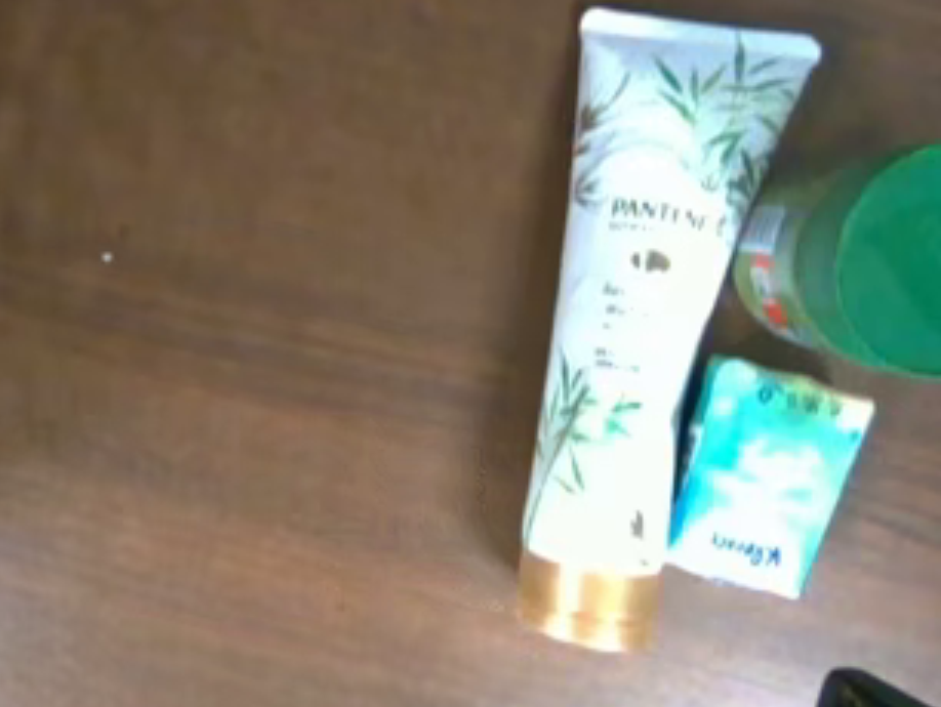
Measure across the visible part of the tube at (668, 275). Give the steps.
Actual size ≈ 21.1 cm
Edge pixels: (620, 649), (702, 24)
Apparent size = √((702 − 620)² + (649 − 24)²) = 630 px
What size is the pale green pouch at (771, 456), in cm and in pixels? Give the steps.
Actual size ≈ 7.5 cm
Edge pixels: (737, 583), (794, 375)
Apparent size = √((794 − 737)² + (583 − 375)²) = 216 px
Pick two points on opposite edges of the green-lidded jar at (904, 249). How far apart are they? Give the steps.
Actual size ≈ 6.1 cm
Edge pixels: (904, 152), (904, 373)
Apparent size = 373 − 152 = 221 px
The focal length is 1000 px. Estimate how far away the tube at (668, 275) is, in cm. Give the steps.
Distance from the camera = focal length × actual size ÷ apparent size = 1000 × 21.1 ÷ 630 = 33.5 cm
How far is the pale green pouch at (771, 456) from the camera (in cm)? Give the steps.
Distance from the camera = focal length × actual size ÷ apparent size = 1000 × 7.5 ÷ 216 = 34.7 cm
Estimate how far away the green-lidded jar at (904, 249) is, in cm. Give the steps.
Distance from the camera = focal length × actual size ÷ apparent size = 1000 × 6.1 ÷ 221 = 27.6 cm
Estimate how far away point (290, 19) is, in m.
0.352
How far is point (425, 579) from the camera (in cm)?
38.1
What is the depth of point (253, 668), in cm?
39.0
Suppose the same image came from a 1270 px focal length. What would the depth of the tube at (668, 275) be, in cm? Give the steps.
Distance from the camera = focal length × actual size ÷ apparent size = 1270 × 21.1 ÷ 630 = 42.5 cm
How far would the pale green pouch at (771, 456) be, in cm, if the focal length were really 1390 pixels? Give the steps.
Distance from the camera = focal length × actual size ÷ apparent size = 1390 × 7.5 ÷ 216 = 48.3 cm
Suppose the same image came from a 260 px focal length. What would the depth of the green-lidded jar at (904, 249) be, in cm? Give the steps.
Distance from the camera = focal length × actual size ÷ apparent size = 260 × 6.1 ÷ 221 = 7.2 cm
